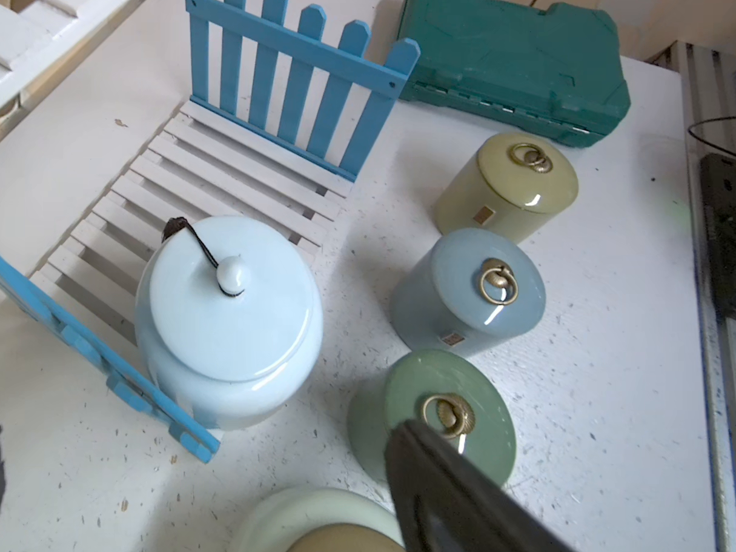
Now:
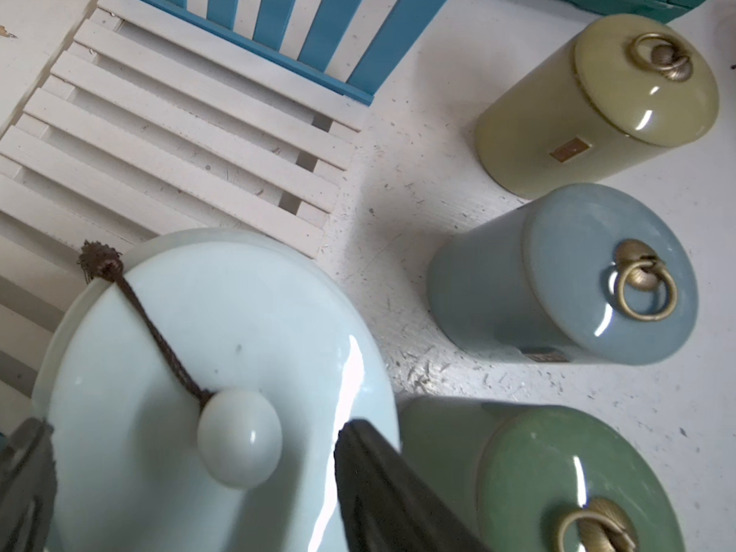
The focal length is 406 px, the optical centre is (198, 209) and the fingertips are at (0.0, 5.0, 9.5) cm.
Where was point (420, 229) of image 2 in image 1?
[388, 267]
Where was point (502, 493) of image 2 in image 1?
[395, 387]
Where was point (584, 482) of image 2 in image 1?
[445, 385]
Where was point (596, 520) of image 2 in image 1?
[447, 402]
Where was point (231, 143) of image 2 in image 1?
[259, 198]
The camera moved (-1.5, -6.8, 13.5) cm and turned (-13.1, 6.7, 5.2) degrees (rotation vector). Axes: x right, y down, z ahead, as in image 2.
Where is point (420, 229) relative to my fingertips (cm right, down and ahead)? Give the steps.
Match in image 1: (388, 267)
Lens distortion: small
With the camera's turn undone = (388, 267) rotated by (13.1, -6.7, -5.2) degrees = (333, 159)
Parallax in x = 333 − 420 = -87 px
Pixels from centre = 333 − 198 = 135 px
Depth = (focal length × move right − pixels from centre × move ahead) ÷ parallax = (406 × (-1.5) − 135 × 13.5) ÷ (-87) = (-609 − 1822.5) ÷ (-87) = -2431.5 ÷ (-87) = 27.9 cm
Right of the camera = (x − centre x) × depth ÷ focal length = (420 − 198) × 27.9 ÷ 406 = 15.3 cm
Down from the camera = (y − centre y) × depth ÷ focal length = (229 − 209) × 27.9 ÷ 406 = 1.4 cm
Offset = (right, down, depth) − fingertips = (15.3, 1.4, 27.9) − (0.0, 5.0, 9.5) = (15.3, -3.6, 18.4) cm
Between the fingers? no
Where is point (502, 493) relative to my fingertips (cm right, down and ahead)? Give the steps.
Match in image 1: (395, 387)
Lens distortion: small
With the camera's turn undone = (395, 387) rotated by (13.1, -6.7, -5.2) degrees = (339, 265)
Parallax in y = 265 − 493 = -228 px
Pixels from centre = 265 − 209 = 56 px
Depth = (focal length × move down − pixels from centre × move ahead) ÷ parallax = (406 × (-6.8) − 56 × 13.5) ÷ (-228) = (-2760.8 − 756) ÷ (-228) = -3516.8 ÷ (-228) = 15.4 cm
Right of the camera ≈ 11.6 cm
Down from the camera ≈ 10.1 cm
Offset = (right, down, depth) − fingertips = (11.6, 10.1, 15.4) − (0.0, 5.0, 9.5) = (11.6, 5.1, 5.9) cm
Between the fingers? no
